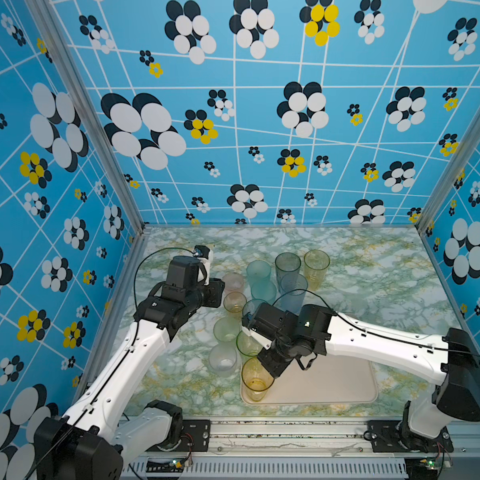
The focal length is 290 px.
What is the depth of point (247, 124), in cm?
94.4
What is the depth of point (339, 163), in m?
1.051
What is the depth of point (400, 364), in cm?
46.4
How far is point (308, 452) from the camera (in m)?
0.737
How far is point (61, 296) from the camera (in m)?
0.813
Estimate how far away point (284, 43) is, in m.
0.779
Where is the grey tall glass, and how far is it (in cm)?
(286, 263), 98.0 cm
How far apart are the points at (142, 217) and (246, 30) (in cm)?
79.8
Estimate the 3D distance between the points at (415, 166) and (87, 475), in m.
1.186
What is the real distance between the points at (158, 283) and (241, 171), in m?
0.615
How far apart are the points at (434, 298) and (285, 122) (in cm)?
78.2
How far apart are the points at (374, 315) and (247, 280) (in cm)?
43.3
